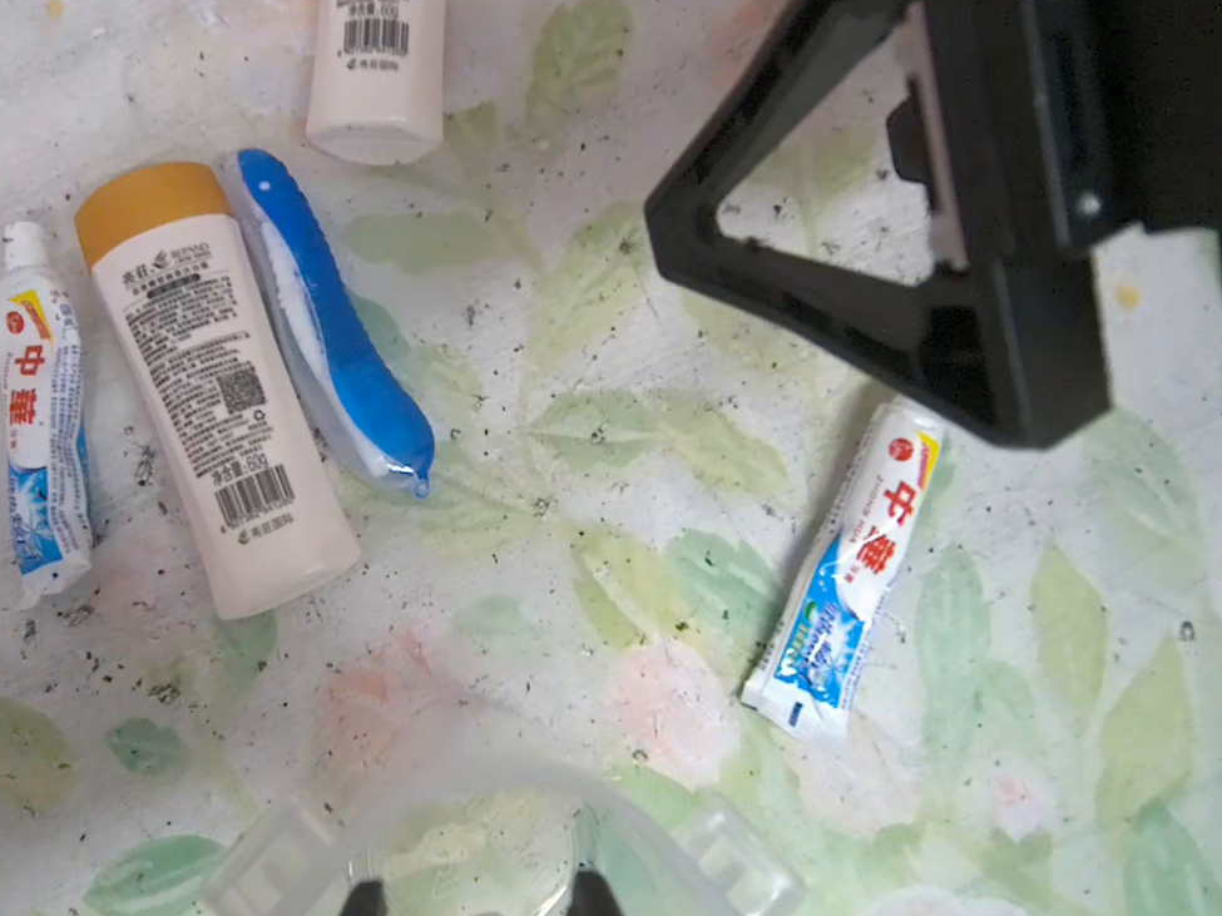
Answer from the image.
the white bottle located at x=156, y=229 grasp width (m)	0.035
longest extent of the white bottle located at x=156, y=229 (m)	0.120
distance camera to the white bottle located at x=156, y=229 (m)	0.232
